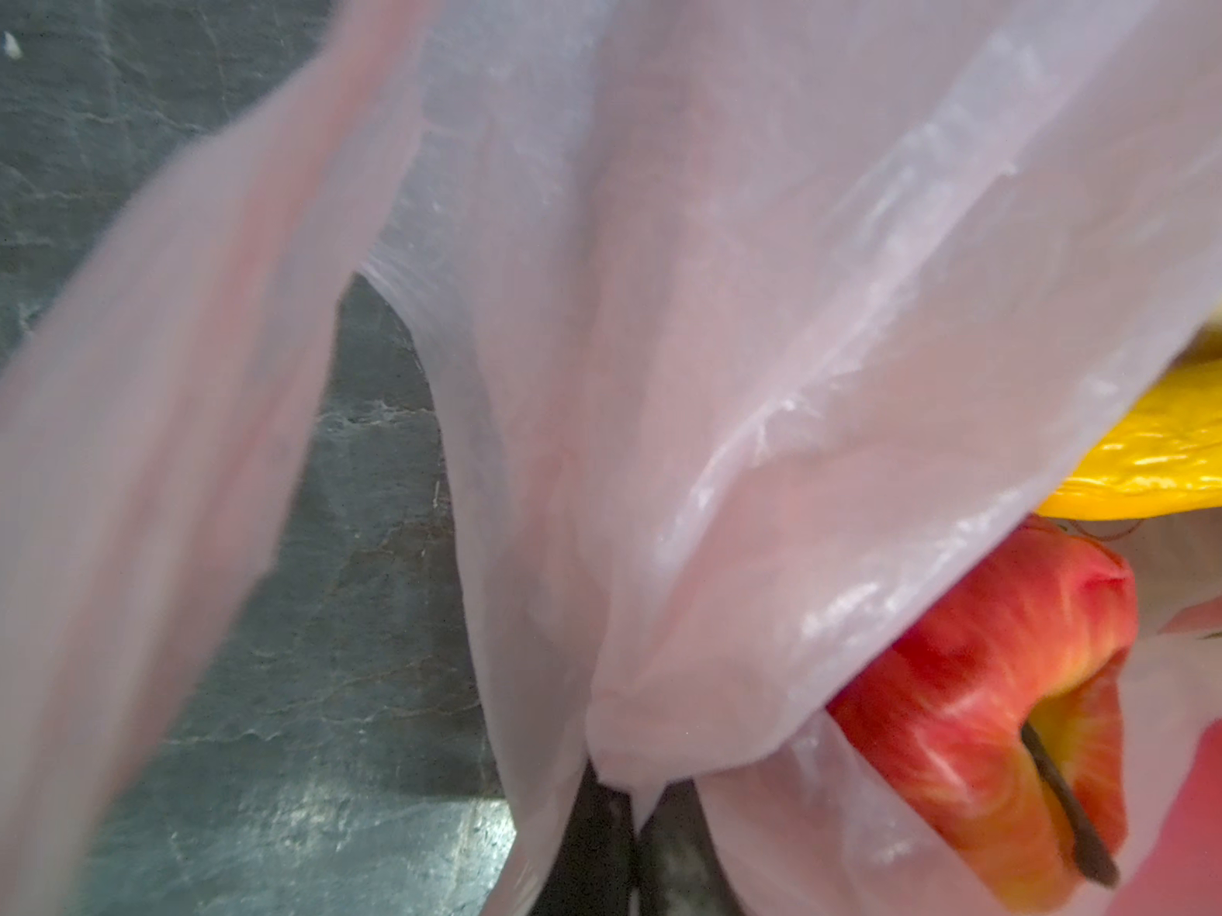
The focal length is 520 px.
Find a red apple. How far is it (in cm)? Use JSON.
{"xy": [1008, 657], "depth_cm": 8.4}
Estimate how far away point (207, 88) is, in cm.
11.0
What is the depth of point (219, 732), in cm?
10.4
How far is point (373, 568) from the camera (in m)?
0.112
